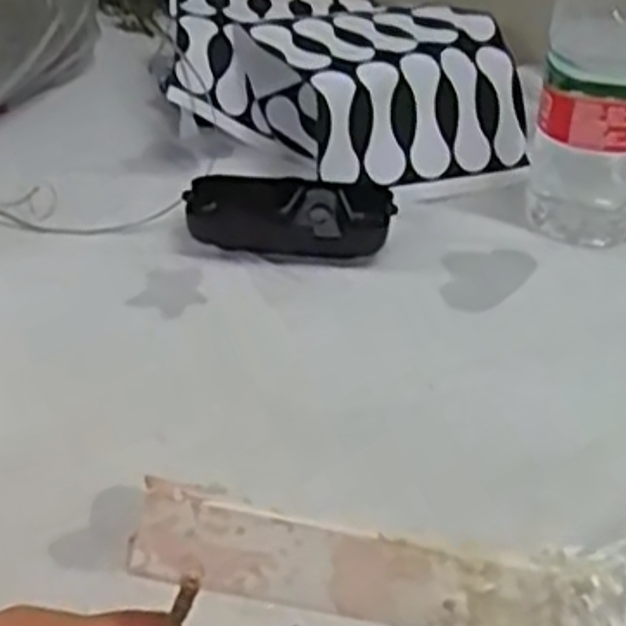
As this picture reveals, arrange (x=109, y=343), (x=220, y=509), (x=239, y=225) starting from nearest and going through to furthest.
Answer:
(x=220, y=509) → (x=109, y=343) → (x=239, y=225)

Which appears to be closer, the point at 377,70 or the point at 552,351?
the point at 552,351

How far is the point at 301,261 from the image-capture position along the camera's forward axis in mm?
552

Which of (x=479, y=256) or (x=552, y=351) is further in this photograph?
(x=479, y=256)

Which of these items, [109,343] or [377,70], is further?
[377,70]

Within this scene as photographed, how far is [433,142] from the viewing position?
23.91 inches

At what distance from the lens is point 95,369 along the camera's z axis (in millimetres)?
469

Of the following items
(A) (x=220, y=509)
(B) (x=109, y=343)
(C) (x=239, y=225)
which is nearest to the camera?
(A) (x=220, y=509)

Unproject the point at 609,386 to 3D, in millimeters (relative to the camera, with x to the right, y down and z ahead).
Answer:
(132, 32, 479)

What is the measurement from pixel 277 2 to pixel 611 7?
27.5 centimetres

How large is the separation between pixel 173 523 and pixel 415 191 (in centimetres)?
36.4

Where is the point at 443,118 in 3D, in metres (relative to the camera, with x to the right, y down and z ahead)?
(0.077, -0.116, 0.610)

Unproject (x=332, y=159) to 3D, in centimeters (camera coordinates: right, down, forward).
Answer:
(1.1, -8.6, 57.6)

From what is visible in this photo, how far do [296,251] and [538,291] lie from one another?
126 millimetres

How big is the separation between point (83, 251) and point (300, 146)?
0.181 metres

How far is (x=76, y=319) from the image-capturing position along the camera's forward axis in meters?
0.499

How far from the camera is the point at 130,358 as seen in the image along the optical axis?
478 millimetres

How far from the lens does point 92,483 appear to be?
1.357 feet

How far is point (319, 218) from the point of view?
1.838 ft

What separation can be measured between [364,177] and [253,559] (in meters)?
0.344

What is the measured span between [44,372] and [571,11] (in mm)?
320

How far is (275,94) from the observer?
2.159 ft

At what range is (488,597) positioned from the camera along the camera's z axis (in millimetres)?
288
